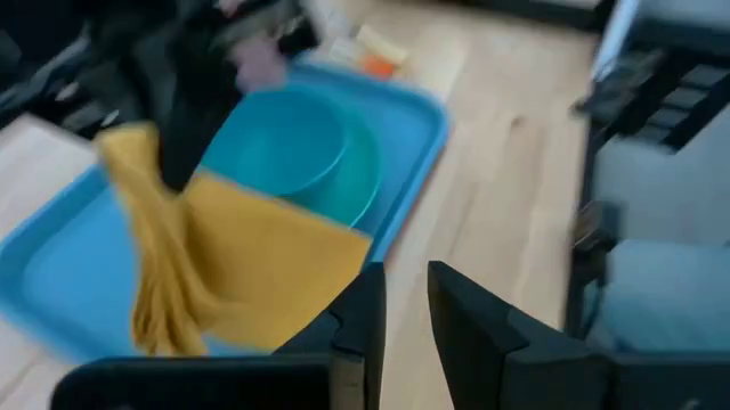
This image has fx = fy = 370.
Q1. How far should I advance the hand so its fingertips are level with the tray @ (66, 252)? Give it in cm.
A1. 24.8 cm

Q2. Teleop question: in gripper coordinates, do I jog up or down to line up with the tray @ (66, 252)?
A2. down

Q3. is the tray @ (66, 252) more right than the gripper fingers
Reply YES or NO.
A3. NO

